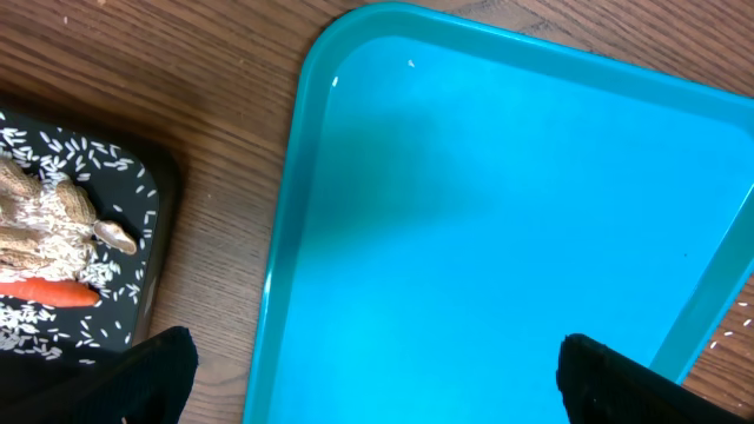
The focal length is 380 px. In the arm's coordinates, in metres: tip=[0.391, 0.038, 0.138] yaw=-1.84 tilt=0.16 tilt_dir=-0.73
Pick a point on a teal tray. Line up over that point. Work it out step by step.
Teal tray: pixel (516, 204)
Going straight down, the gripper lands at: (361, 194)
Offset right in the picture ≈ 0.096 m
Offset up in the picture ≈ -0.007 m
Picture right, in the arm's axes = (cos(yaw), sin(yaw)) = (cos(-1.84), sin(-1.84)) = (-0.266, -0.964)
Picture up, in the arm's axes = (-sin(yaw), cos(yaw)) = (0.964, -0.266)
Move = offset right * picture right + offset up * picture up = 0.096 * (-0.266, -0.964) + (-0.007) * (0.964, -0.266) = (-0.032, -0.091) m
New position = tip + move = (0.391, 0.038) + (-0.032, -0.091) = (0.359, -0.053) m
Distance to move = sqrt((-0.032)^2 + (-0.091)^2) = 0.096 m
Lined up before moving (within 0.02 m)? 0.096 >= 0.02, so no
